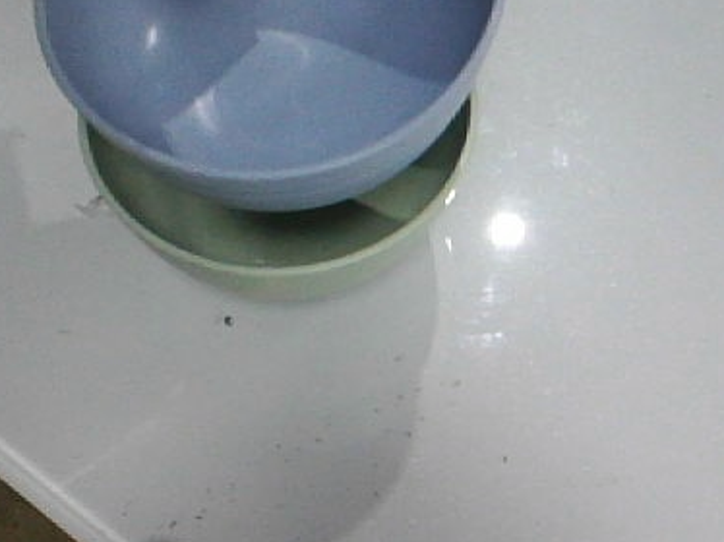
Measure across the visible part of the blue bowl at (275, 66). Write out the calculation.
Physical size ≈ 12.6 cm
Edge pixels: (51, 70), (477, 70)
Size in the image = 477 - 51 = 426 px
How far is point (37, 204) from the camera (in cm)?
37.6
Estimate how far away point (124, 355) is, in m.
0.349
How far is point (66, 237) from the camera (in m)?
0.370
